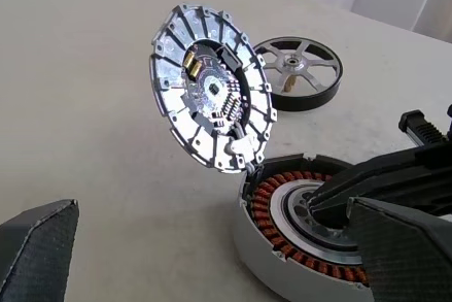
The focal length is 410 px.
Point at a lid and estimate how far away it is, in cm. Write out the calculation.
Location: (210, 99)
Edges: (188, 5), (234, 172)
Apparent size = √((234 - 188)² + (172 - 5)²) = 173 px
Physical size ≈ 8.1 cm
Distance from the camera = focal length × physical size / apparent size = 410 × 8.1 / 173 = 19.2 cm
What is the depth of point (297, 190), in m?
0.204
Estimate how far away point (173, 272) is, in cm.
19.0
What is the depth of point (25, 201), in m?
0.213
